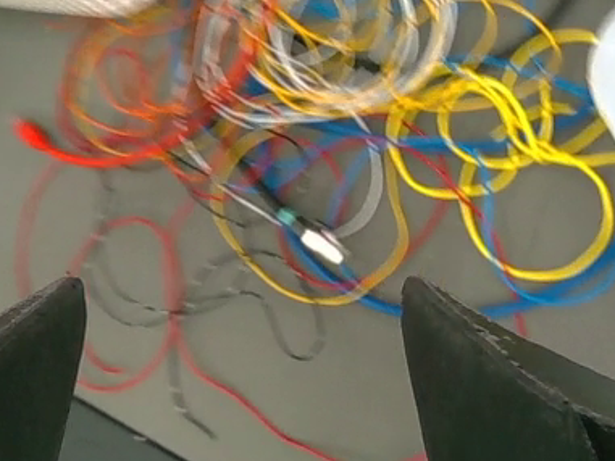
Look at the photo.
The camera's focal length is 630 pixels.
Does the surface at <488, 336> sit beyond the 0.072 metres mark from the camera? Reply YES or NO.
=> YES.
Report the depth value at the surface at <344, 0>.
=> I'd say 0.397 metres.
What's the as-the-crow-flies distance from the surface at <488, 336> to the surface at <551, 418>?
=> Roughly 0.029 metres in a straight line.
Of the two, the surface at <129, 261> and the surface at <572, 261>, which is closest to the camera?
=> It looks like the surface at <572, 261> is nearer.
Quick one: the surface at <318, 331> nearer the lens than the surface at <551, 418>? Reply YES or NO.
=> NO.
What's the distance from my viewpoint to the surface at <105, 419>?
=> Depth: 0.402 metres.
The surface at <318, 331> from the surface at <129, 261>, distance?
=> ~0.137 metres
